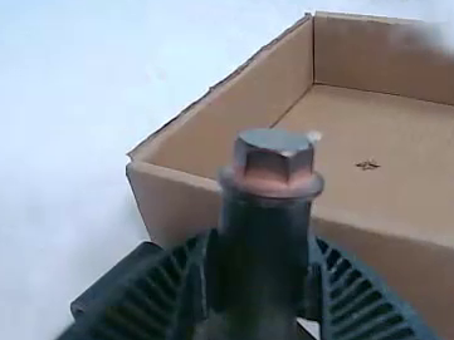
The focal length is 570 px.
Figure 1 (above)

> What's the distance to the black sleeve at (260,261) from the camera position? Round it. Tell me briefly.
Roughly 11 centimetres from the viewpoint.
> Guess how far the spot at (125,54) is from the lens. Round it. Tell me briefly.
Looks like 42 centimetres.
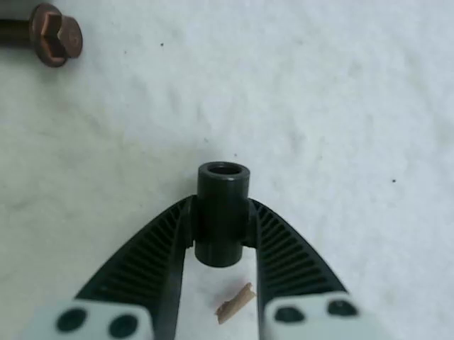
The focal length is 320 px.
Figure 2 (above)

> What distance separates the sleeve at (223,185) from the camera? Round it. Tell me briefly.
About 11 centimetres.
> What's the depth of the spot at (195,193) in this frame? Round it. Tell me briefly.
13 centimetres or so.
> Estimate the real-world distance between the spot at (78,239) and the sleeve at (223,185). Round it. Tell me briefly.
roughly 7 centimetres
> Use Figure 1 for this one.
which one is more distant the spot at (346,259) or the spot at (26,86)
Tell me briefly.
The spot at (26,86).
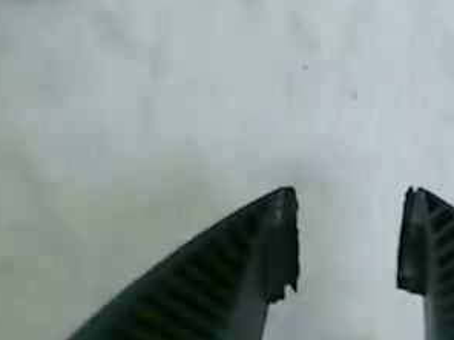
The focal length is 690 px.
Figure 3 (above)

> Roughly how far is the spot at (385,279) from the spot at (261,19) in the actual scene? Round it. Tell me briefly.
Estimated: 7 centimetres.
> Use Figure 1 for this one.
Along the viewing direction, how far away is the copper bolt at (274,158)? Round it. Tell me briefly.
10 centimetres from the camera.
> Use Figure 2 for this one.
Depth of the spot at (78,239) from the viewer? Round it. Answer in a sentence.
It's about 14 centimetres away.
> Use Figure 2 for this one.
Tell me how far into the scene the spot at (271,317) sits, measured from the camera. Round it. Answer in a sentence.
The depth is 7 centimetres.
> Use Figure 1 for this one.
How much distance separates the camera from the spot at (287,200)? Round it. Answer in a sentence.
It's 10 centimetres away.
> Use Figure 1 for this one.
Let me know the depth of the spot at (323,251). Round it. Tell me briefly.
Approximately 12 centimetres.
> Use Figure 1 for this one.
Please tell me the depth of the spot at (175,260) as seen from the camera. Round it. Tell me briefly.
Close to 11 centimetres.
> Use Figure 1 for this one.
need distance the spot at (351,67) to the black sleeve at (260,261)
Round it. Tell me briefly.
~22 centimetres
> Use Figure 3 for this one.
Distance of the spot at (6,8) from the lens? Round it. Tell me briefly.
17 centimetres, roughly.
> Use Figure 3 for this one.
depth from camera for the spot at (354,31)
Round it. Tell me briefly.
About 16 centimetres.
